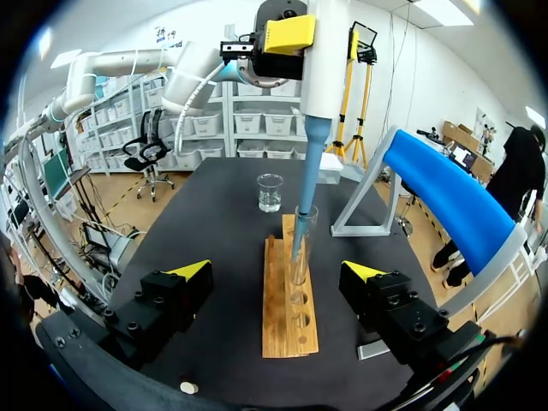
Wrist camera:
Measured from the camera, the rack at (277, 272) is 312 millimetres away.
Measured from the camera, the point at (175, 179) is 2069 millimetres away.
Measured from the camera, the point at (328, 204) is 511 millimetres away.
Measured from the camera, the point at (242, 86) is 1517 millimetres away.
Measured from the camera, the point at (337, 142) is 1716 millimetres away.
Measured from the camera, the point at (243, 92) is 1569 millimetres away.
